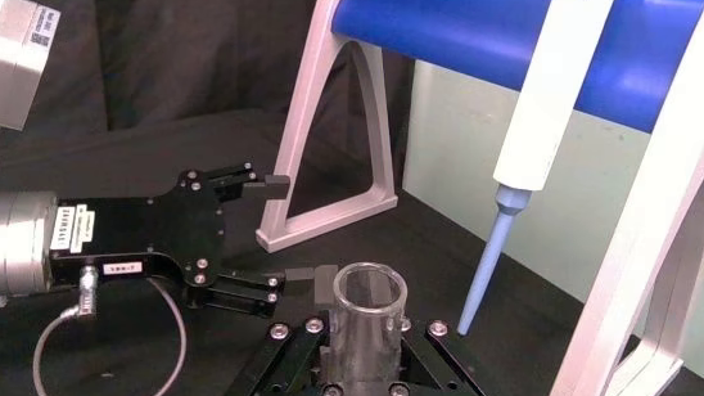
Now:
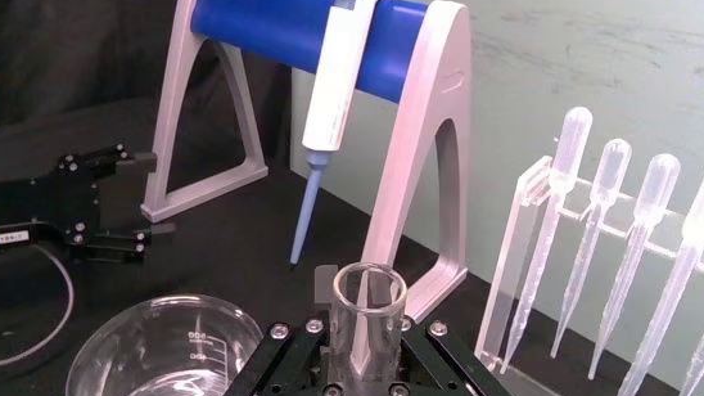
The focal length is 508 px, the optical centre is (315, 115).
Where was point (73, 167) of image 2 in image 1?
[196, 187]
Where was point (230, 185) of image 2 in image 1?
[354, 215]
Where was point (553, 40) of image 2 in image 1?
out of view
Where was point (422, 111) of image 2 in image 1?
[699, 145]
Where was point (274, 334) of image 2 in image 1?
on the gripper
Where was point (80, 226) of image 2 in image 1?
[202, 263]
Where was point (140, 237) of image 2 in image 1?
[272, 283]
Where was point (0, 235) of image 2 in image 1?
[111, 265]
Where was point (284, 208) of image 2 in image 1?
[421, 249]
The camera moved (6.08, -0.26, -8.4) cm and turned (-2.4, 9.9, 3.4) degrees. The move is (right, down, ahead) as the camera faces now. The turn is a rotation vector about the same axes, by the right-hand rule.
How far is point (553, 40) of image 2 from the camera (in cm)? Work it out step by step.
In image 1: out of view, so can't triangulate
Depth by eye ~ 68.8 cm
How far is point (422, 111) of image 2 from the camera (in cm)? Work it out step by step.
In image 1: (699, 145)
Lens distortion: small
Without the rotation = (699, 145) rotated by (2.4, -9.9, -3.4) degrees = (576, 104)
Shift in x = 576 - 422 = 154 px
Pixels from centre = 576 - 315 = 261 px
Depth = (focal length * move right - pixels from centre * move ahead) / shift = (508 * 6.08 - 261 * (-8.4)) / 154 = (3088.64 - (-2192.4)) / 154 = 5281.04 / 154 = 34.3 cm
